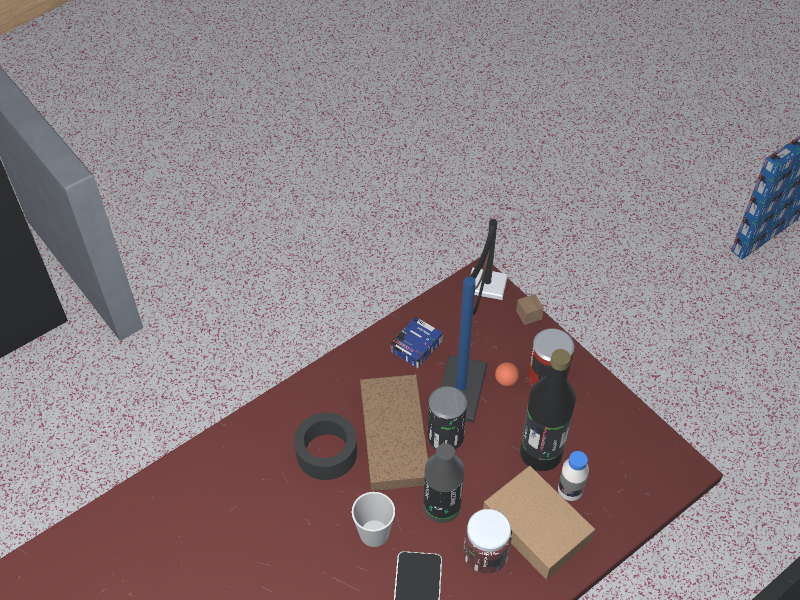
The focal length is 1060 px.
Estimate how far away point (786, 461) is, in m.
2.58
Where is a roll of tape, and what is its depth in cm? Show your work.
Location: (320, 428)
Edges: (325, 412), (325, 479)
Size in the image = 479 − 412 = 67 px
Real size ≈ 12.0 cm
Distance from the camera = focal length × real size / size in the image = 1060 × 12.0 / 67 = 189.9 cm
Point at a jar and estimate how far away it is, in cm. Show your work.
Location: (487, 541)
Edges: (483, 572), (491, 509)
Size in the image = √((491 − 483)² + (572 − 509)²) = 64 px
Real size ≈ 10.7 cm
Distance from the camera = focal length × real size / size in the image = 1060 × 10.7 / 64 = 177.2 cm
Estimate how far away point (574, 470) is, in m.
1.77
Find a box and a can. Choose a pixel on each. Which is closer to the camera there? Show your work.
Box: at (416, 342), depth ≈ 201.2 cm
Can: at (446, 417), depth ≈ 180.6 cm
Depths: 180.6 < 201.2
Answer: can
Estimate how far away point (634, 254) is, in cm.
298.8
